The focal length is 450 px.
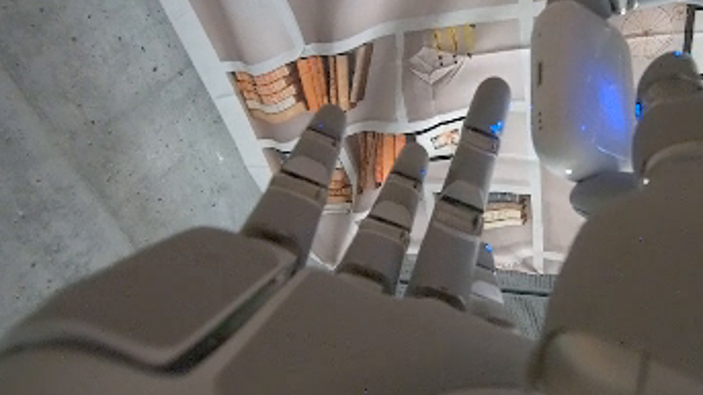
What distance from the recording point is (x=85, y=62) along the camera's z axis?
0.776m

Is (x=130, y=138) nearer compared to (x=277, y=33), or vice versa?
(x=277, y=33)

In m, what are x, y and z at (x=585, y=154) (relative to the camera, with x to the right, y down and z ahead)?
(0.075, -0.013, 0.133)

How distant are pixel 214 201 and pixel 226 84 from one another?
0.877ft

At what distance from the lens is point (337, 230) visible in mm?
975

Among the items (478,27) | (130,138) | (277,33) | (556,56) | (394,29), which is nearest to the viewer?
(556,56)

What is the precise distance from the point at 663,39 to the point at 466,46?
255 millimetres

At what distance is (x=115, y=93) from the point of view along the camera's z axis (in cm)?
82.3

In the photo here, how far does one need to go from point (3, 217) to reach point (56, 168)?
8.5 centimetres

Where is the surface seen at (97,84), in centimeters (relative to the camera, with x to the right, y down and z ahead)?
(-35.3, -15.3, 79.3)

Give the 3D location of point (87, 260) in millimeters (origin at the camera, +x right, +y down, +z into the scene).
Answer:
(-367, 86, 798)

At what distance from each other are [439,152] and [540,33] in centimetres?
60.7

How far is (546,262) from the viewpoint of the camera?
2.685 ft

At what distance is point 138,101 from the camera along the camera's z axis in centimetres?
85.7

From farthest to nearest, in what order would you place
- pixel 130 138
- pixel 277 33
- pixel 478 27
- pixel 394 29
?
pixel 130 138, pixel 277 33, pixel 394 29, pixel 478 27

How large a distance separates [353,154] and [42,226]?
42.7cm

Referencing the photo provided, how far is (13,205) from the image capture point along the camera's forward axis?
70.6 centimetres

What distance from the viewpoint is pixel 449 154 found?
0.754m

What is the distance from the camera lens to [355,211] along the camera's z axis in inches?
35.91

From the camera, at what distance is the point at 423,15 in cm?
61.1

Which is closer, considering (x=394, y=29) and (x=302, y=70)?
(x=394, y=29)

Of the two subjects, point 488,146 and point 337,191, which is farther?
point 337,191

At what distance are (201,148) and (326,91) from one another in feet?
1.091
